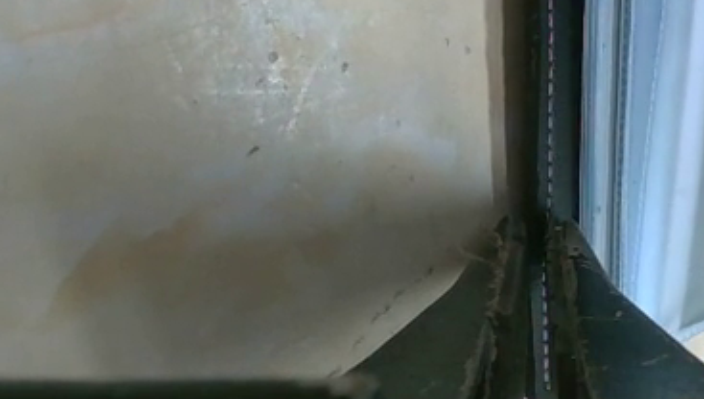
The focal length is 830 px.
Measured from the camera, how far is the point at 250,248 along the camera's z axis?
12.7cm

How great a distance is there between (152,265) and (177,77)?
2.6 cm

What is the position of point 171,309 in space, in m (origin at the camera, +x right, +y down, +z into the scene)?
(-0.024, 0.015, 0.124)

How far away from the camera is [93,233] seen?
116 millimetres

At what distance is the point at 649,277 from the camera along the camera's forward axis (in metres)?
0.154

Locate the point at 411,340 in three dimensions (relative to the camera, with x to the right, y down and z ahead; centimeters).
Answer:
(0.7, 1.5, 9.2)

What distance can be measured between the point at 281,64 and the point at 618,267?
0.074 metres

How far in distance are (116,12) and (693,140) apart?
0.330ft

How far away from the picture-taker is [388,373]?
83 mm

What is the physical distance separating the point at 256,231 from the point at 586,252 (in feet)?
0.159

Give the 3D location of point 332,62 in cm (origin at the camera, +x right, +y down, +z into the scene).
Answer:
(-0.2, -2.0, 12.5)

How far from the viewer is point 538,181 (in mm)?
146

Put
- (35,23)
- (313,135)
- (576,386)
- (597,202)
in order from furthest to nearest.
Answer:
(597,202), (313,135), (35,23), (576,386)

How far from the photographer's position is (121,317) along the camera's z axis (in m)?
0.121

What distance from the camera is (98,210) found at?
0.115 meters

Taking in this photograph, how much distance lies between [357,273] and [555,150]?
40 mm

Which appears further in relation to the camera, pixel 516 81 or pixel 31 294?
pixel 516 81

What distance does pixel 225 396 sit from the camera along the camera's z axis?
36mm

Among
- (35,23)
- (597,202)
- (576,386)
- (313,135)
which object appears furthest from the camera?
(597,202)

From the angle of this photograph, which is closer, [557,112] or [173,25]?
[173,25]

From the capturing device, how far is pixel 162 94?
115mm

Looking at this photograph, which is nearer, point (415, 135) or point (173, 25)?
point (173, 25)
